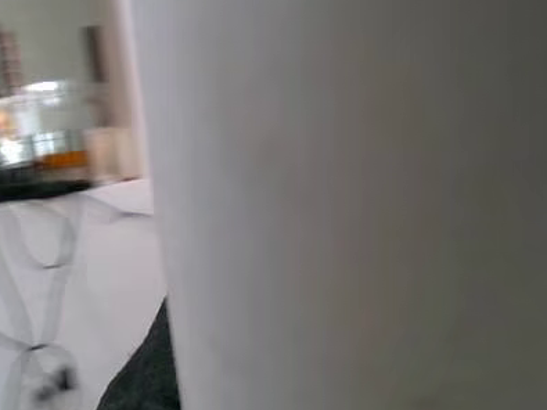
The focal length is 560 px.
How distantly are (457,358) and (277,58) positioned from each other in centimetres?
3.0

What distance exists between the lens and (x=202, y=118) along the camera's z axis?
47 mm

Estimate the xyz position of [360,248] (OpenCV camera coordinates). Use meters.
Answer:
(0.007, 0.004, 0.045)

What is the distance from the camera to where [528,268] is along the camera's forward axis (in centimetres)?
4.5

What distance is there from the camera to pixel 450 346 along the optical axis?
0.048 m

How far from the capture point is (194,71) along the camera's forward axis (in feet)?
0.153

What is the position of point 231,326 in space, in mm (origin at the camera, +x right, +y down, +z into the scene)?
(-4, 11, 53)

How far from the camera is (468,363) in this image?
0.048 m

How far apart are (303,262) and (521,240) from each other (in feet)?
0.057

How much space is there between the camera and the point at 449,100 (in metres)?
0.040

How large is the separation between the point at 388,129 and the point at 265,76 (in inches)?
0.40

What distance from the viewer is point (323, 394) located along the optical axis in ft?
0.168

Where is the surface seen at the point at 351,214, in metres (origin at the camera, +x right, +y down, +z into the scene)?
(0.006, 0.001, 0.044)

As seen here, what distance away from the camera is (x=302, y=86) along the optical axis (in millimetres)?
42

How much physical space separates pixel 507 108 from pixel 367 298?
18mm

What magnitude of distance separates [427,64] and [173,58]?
0.021 m

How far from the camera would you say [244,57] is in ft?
0.142
